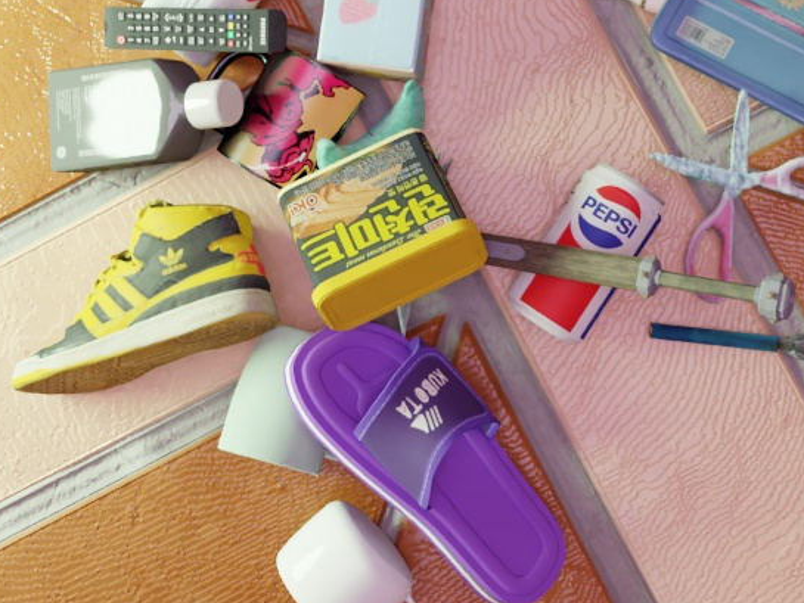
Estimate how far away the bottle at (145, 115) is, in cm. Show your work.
Edge pixels: (48, 120), (244, 99)
True size across the line of sight ≈ 15.6 cm
Apparent size = √((244 − 48)² + (120 − 99)²) = 197 px
Focal length ≈ 1350 px
Depth = focal length × true size / apparent size = 1350 × 15.6 / 197 = 106.9 cm
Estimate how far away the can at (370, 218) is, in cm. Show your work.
Edge pixels: (312, 302), (476, 225)
True size across the line of sight ≈ 13.7 cm
Apparent size = √((476 − 312)² + (302 − 225)²) = 181 px
Depth = focal length × true size / apparent size = 1350 × 13.7 / 181 = 102.2 cm
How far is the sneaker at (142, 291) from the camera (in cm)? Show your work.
Edge pixels: (11, 383), (271, 292)
True size across the line of sight ≈ 22.0 cm
Apparent size = √((271 − 11)² + (383 − 292)²) = 275 px
Depth = focal length × true size / apparent size = 1350 × 22.0 / 275 = 108.0 cm
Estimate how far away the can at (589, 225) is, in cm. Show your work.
Edge pixels: (634, 180), (539, 327)
True size across the line of sight ≈ 13.7 cm
Apparent size = √((634 − 539)² + (327 − 180)²) = 175 px
Depth = focal length × true size / apparent size = 1350 × 13.7 / 175 = 105.7 cm
